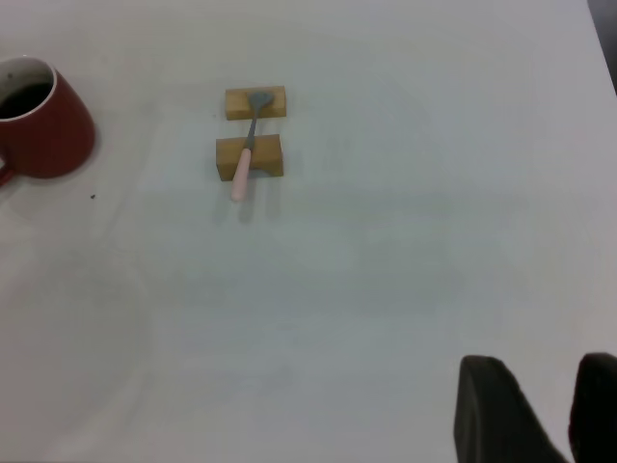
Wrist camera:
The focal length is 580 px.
**In this image, is the spoon over 1 meter away from the camera?**
No.

**Estimate the distance between the camera and the spot at pixel (x=576, y=294). Give it in meters.**
0.493 meters.

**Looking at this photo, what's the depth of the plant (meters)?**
I can't find the plant in this picture.

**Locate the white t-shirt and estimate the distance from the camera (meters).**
I can't find the white t-shirt in this picture.

